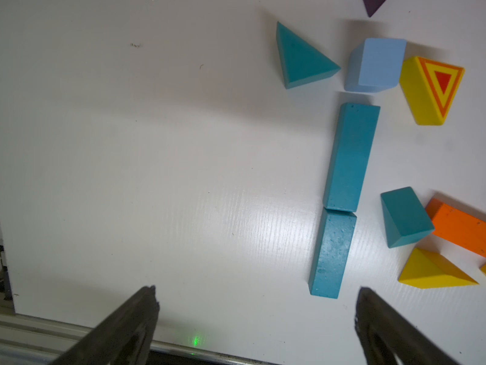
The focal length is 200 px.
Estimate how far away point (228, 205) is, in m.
0.215
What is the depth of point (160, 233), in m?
0.228
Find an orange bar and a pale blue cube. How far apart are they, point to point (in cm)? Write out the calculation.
Orange bar: pixel (464, 230), depth ≈ 19.1 cm
Pale blue cube: pixel (375, 64), depth ≈ 15.0 cm
Difference across the image ≈ 16.4 cm
Depth difference = 19.1 - 15.0 = 4.1 cm
Total distance = sqrt(difference across the image^2 + depth difference^2) = sqrt(16.4^2 + 4.1^2) = 16.9 cm
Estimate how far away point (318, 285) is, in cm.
21.4
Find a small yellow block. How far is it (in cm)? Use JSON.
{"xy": [428, 271], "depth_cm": 19.1}
